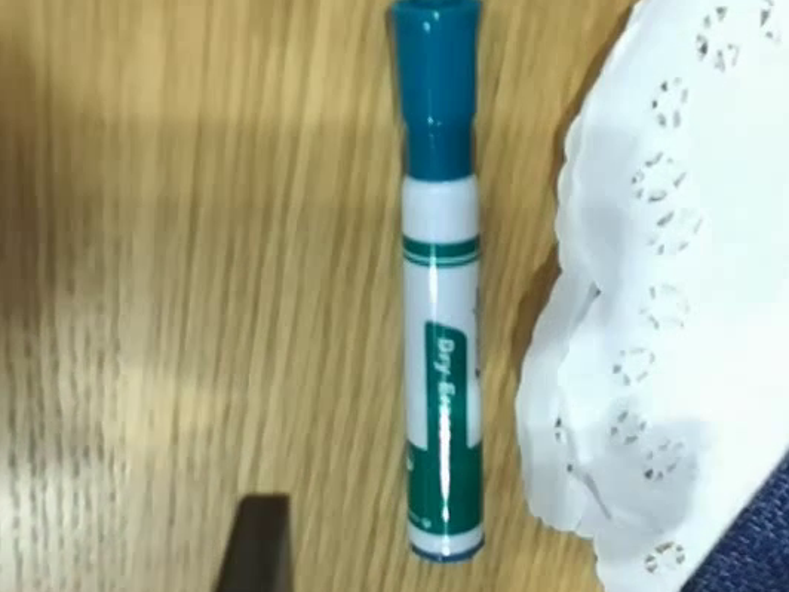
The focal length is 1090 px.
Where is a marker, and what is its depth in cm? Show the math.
Position in the image: (441, 319)
Opposite edges: (403, 277), (479, 277)
Apparent span = 479 - 403 = 76 px
True span ~ 1.6 cm
Distance = focal length * true span / apparent span = 1090 * 1.6 / 76 = 22.9 cm
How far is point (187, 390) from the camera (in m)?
0.244
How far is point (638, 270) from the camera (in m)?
0.255
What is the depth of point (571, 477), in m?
0.279
